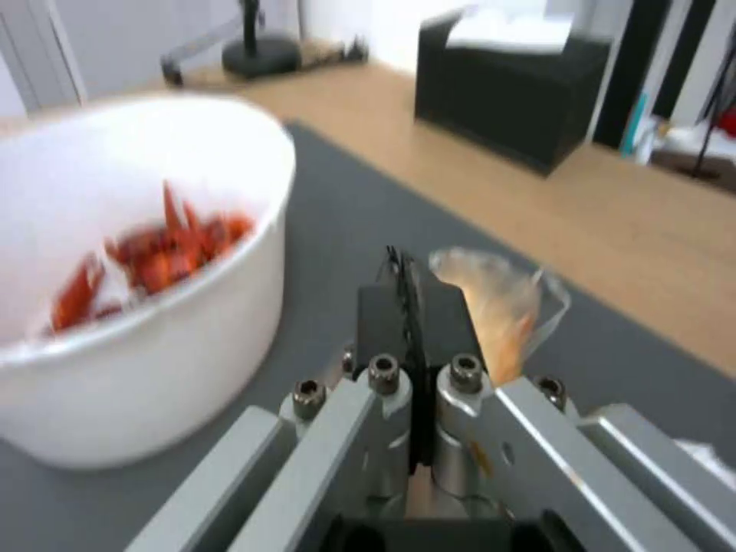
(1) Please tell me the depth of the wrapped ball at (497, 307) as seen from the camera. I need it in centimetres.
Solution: Roughly 21.4 cm
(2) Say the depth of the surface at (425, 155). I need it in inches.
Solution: Roughly 18.4 in
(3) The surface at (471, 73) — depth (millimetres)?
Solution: Roughly 443 mm
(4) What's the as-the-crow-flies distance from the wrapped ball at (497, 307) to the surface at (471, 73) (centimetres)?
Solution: Roughly 30.3 cm
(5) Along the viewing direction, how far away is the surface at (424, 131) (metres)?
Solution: Roughly 0.510 m
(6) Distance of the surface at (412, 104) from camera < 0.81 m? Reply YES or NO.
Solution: YES
